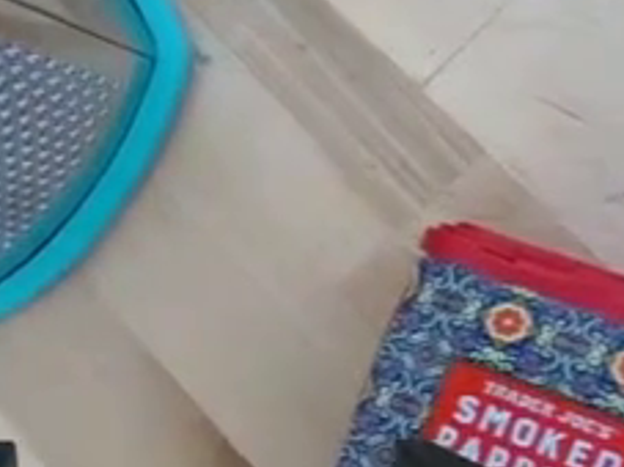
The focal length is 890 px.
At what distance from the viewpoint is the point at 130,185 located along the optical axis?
0.224 m

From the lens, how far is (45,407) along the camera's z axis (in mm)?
237

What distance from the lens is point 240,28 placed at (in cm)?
23.0

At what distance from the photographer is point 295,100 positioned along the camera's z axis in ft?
0.748

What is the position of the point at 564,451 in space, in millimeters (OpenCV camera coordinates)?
(43, 39, 166)

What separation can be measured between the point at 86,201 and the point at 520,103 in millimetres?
105

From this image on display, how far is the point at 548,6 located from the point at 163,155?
0.095 metres

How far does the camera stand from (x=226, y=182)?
0.756 ft

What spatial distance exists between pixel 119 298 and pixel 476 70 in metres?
0.103

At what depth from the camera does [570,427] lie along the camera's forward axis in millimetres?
167

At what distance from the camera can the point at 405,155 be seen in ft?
0.733

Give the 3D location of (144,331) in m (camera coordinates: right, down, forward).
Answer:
(-0.045, 0.026, 0.233)

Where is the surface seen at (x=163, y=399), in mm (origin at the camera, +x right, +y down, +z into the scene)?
(-40, 44, 232)

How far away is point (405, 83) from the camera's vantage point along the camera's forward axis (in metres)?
0.224

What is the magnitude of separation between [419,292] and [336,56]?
77mm

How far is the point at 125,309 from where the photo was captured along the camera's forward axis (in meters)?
0.234
